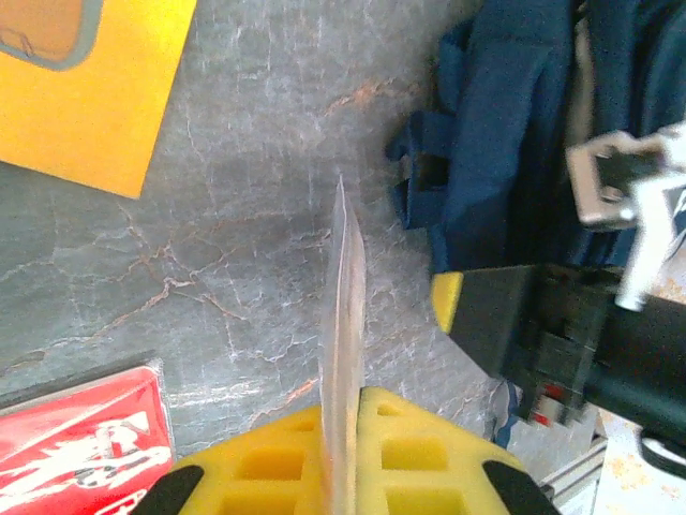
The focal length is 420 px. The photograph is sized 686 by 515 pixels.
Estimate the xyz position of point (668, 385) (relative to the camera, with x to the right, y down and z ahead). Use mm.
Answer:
(128, 49, 161)

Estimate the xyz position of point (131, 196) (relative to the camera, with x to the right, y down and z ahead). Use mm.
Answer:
(-81, -24, 165)

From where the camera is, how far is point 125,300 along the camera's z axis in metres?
0.183

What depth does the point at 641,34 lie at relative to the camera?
0.242 metres

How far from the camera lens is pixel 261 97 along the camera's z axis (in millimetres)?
206

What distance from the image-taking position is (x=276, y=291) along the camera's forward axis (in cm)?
23.1

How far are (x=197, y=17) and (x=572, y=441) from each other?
666mm

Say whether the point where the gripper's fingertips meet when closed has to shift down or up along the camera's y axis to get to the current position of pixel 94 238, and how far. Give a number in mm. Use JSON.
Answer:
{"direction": "up", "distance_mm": 43}

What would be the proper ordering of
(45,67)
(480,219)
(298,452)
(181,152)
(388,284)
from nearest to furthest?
1. (298,452)
2. (45,67)
3. (181,152)
4. (480,219)
5. (388,284)

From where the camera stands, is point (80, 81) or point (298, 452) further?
point (80, 81)

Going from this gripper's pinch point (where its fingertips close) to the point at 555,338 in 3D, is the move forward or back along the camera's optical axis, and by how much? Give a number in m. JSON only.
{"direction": "forward", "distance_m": 0.078}

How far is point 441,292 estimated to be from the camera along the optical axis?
0.242 metres

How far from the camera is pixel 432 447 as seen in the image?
2.74 inches

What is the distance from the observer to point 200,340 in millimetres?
208

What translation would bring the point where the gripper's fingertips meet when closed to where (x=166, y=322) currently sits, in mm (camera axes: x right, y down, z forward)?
(-81, -5, 103)

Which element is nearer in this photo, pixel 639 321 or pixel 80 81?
pixel 80 81

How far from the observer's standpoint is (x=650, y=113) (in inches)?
9.72

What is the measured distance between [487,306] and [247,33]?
0.176 metres

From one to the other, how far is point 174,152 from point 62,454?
13.5cm

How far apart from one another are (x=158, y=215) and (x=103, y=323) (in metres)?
0.052

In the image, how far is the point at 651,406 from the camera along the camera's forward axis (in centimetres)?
16.6

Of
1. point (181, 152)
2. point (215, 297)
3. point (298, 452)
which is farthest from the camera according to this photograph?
point (215, 297)

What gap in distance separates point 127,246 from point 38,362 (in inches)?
2.22

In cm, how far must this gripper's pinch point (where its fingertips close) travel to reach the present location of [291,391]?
16.5

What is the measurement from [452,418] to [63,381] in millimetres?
306

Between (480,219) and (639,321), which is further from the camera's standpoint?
(480,219)

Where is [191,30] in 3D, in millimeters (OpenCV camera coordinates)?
(-63, -99, 181)
